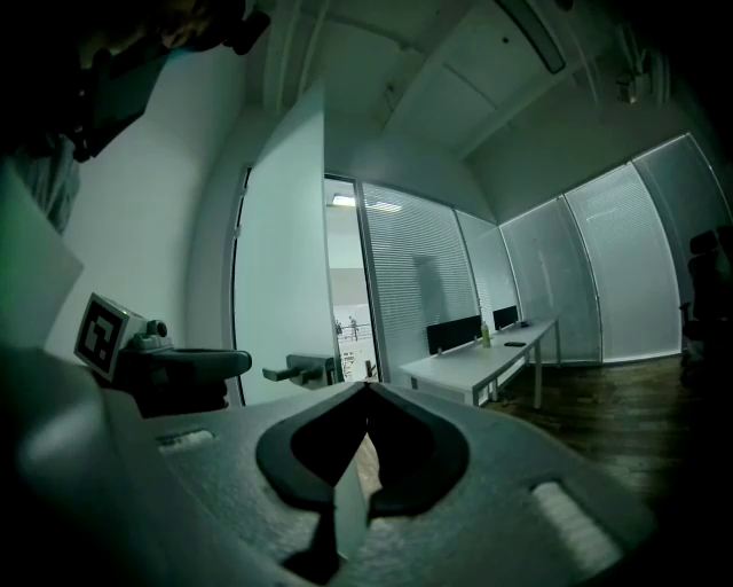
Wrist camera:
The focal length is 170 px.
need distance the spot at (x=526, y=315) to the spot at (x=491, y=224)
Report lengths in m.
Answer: 1.506 m.
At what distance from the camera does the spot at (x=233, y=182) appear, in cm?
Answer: 92.0 cm.
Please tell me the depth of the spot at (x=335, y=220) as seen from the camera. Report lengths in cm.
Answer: 331.4 cm.
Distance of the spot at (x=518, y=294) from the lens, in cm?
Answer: 216.9 cm.
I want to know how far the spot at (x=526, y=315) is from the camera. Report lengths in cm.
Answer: 207.2 cm.
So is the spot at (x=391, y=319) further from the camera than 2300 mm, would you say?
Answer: No.
